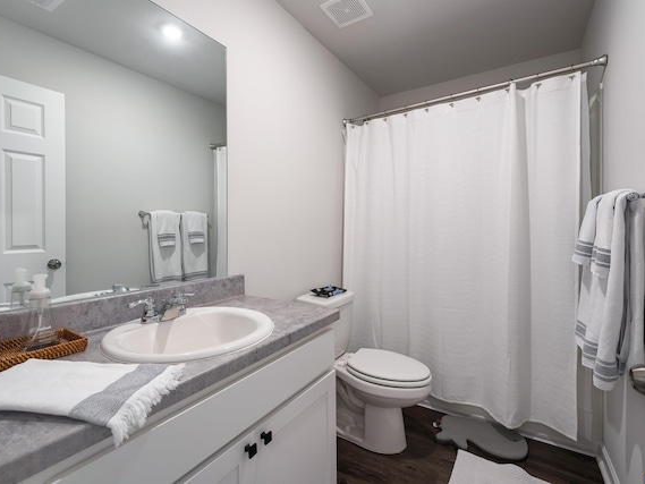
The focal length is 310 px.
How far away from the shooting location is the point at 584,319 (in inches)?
53.4

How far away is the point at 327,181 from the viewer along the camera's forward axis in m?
2.19

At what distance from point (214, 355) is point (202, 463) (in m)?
0.24

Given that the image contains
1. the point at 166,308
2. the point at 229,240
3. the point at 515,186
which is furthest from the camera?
the point at 515,186

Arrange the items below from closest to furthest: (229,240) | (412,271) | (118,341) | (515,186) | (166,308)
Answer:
1. (118,341)
2. (166,308)
3. (229,240)
4. (515,186)
5. (412,271)

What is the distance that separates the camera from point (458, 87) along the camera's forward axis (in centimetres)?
252

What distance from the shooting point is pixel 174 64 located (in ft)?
4.10

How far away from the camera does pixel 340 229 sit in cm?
237

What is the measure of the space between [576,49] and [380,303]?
2.13 meters

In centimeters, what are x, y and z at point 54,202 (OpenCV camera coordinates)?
(-83, -12, 94)

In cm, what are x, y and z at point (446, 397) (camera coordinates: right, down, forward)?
(76, 96, 195)

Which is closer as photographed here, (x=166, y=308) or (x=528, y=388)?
(x=166, y=308)

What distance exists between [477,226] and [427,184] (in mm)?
394

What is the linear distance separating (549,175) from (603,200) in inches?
18.3

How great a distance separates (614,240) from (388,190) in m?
1.23

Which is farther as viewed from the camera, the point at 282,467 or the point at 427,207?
the point at 427,207

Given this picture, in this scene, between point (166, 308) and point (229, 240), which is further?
point (229, 240)

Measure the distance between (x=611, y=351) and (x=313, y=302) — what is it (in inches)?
48.5

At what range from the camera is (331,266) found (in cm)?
227

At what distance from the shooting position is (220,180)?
1405 millimetres

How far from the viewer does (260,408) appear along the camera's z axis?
2.91 feet

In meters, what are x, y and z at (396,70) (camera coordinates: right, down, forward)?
(0.55, -1.29, 2.37)

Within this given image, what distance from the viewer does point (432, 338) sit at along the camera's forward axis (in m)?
2.00
